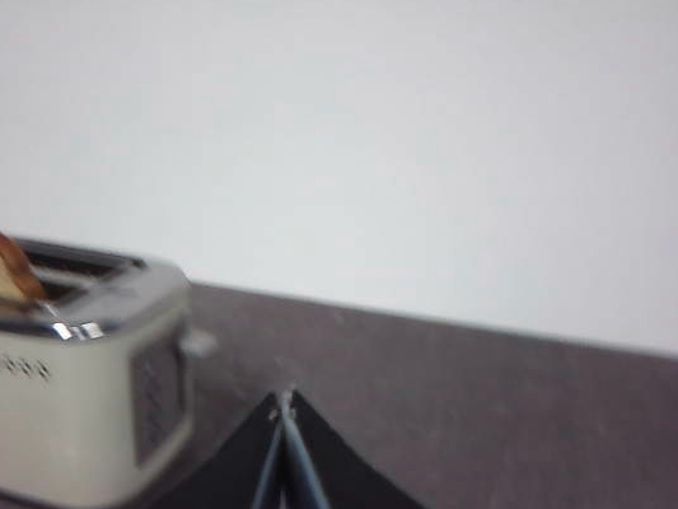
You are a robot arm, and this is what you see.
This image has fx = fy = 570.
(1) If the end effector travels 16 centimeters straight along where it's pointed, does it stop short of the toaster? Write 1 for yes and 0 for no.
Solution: 1
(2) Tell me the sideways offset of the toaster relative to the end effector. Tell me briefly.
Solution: Roughly 17.8 centimeters left.
